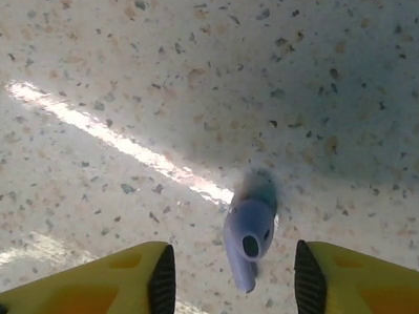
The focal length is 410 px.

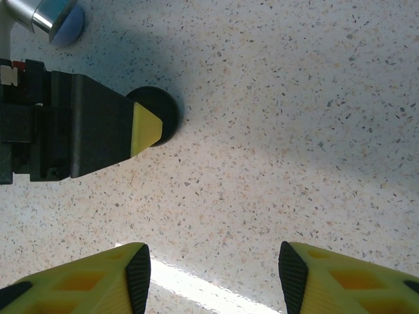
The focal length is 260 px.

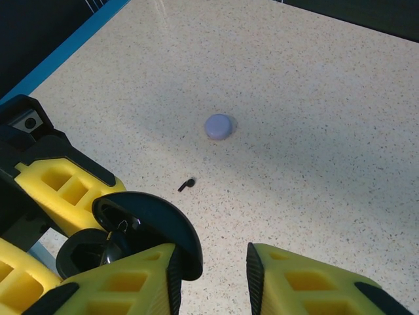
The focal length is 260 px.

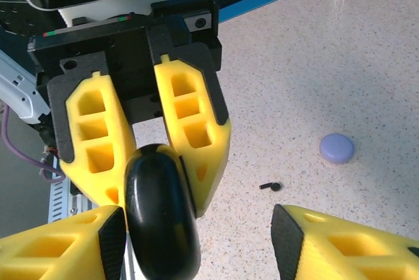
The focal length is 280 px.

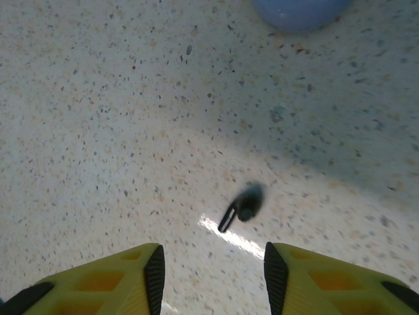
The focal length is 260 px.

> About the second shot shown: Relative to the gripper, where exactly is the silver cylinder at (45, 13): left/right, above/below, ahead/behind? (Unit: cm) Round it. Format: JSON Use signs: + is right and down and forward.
{"right_cm": -9, "down_cm": -8, "forward_cm": 9}
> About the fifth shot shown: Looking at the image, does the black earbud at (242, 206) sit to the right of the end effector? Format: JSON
{"result": true}
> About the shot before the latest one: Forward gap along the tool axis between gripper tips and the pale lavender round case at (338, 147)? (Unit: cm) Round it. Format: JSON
{"result_cm": 29}
